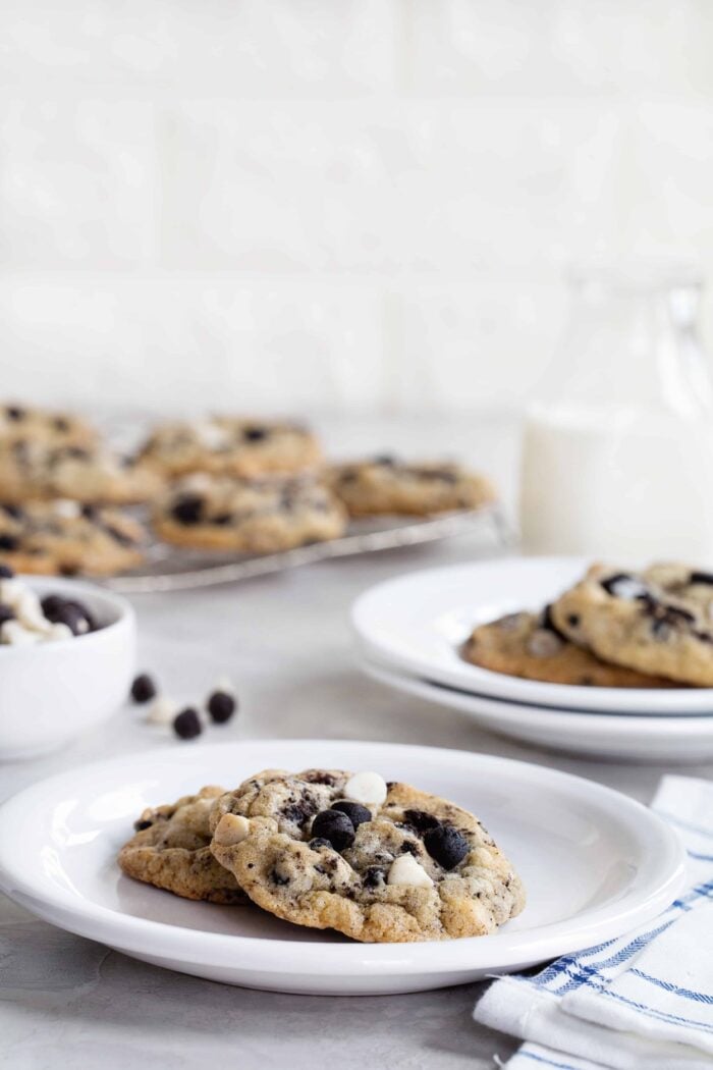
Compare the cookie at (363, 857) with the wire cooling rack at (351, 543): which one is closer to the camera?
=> the cookie
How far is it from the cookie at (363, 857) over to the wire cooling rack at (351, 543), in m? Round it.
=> 0.33 m
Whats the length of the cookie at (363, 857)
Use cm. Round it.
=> 8 cm
